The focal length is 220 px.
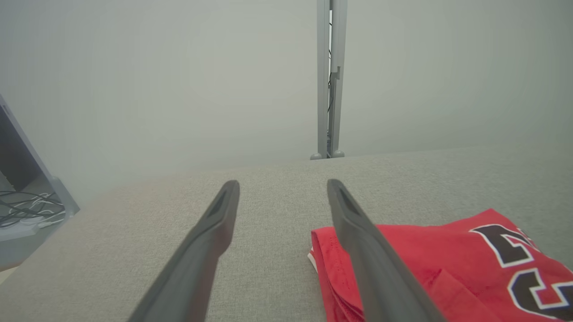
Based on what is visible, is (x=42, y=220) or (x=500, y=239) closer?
(x=500, y=239)

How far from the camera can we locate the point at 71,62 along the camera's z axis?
584 mm

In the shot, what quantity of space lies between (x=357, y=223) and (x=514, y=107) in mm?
972

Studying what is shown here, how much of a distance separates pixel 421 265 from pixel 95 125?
2.983 ft

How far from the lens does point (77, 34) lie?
550 millimetres

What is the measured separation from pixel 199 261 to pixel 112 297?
0.789 ft

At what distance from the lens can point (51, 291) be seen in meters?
0.230

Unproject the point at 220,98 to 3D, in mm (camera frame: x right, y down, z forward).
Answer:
(-194, -218, 646)

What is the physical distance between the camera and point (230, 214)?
0.280 ft

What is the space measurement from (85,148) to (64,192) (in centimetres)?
25.7

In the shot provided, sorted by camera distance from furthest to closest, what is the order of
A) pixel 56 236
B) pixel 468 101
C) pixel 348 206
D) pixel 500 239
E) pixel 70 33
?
pixel 468 101 → pixel 70 33 → pixel 56 236 → pixel 500 239 → pixel 348 206

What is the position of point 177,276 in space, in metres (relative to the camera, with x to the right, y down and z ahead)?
(-0.029, 0.028, 0.058)

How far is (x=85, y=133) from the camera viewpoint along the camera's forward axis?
2.264 feet

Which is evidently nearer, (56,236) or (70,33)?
(56,236)

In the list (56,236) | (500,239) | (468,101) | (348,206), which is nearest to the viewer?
(348,206)

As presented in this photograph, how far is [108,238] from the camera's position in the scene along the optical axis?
0.296 m

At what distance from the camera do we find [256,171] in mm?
422

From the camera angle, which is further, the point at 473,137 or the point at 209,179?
the point at 473,137

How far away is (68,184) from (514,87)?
1583 mm

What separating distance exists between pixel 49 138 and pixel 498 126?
1522 millimetres

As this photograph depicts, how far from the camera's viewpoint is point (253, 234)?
27.2 cm

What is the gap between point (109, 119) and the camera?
66.8cm

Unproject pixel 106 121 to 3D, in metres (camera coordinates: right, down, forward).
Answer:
(-0.568, -0.158, 0.672)
